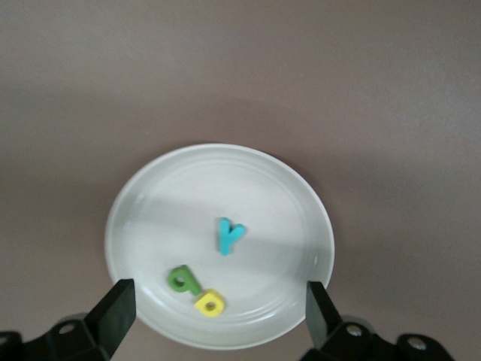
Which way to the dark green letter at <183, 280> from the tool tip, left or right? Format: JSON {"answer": "left"}
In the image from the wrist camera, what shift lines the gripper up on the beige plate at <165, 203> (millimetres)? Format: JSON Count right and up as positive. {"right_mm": -57, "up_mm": 29}
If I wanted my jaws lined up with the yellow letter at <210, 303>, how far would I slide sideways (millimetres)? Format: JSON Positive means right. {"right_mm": -20}
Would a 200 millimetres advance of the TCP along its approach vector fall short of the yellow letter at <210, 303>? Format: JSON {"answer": false}
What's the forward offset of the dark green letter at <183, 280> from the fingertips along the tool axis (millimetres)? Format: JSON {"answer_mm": 117}
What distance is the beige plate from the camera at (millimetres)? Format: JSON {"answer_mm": 261}
